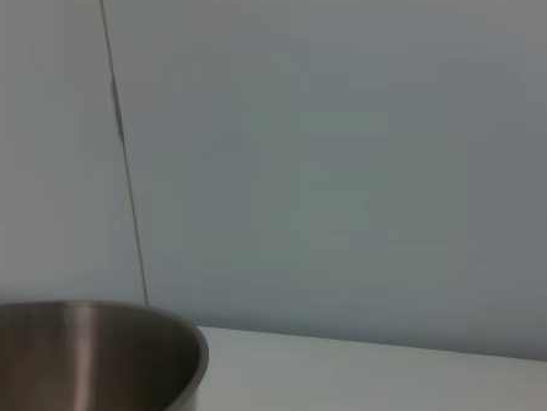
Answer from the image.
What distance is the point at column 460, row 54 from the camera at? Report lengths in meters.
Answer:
The camera is 0.456 meters from the point at column 460, row 54.
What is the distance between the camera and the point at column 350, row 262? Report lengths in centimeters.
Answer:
It's about 53.5 centimeters away.
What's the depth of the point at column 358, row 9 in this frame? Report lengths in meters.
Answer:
Depth: 0.486 meters.
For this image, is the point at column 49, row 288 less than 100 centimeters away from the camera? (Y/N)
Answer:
Y.
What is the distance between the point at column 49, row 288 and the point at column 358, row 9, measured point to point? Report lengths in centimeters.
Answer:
Looks like 41.8 centimeters.
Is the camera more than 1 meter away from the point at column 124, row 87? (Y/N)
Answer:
N.
